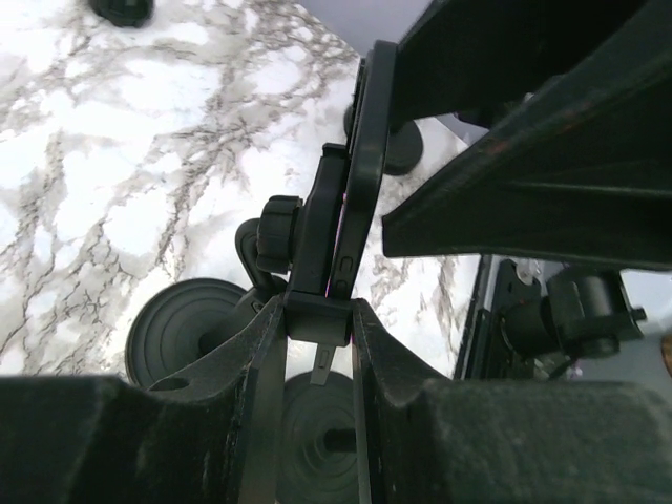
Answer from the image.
<question>What's the camera depth reading for pixel x=166, y=343? [inches]</question>
<answer>11.6 in</answer>
<question>For this image, is pixel x=572, y=112 less than 2.1 in away from the camera? True or false?</question>
<answer>false</answer>
<question>Which is nearer in depth, pixel x=245, y=446 or pixel x=122, y=204?</question>
<answer>pixel x=245, y=446</answer>
<question>depth check: pixel x=505, y=207 vs pixel x=158, y=137, which is farther</question>
<answer>pixel x=158, y=137</answer>
<question>Less than 5 in from the camera: is that where pixel x=567, y=108 is? True or false?</question>
<answer>true</answer>
<question>So how far is pixel x=572, y=112 from pixel x=245, y=446? [inches]</question>
<answer>3.4 in</answer>
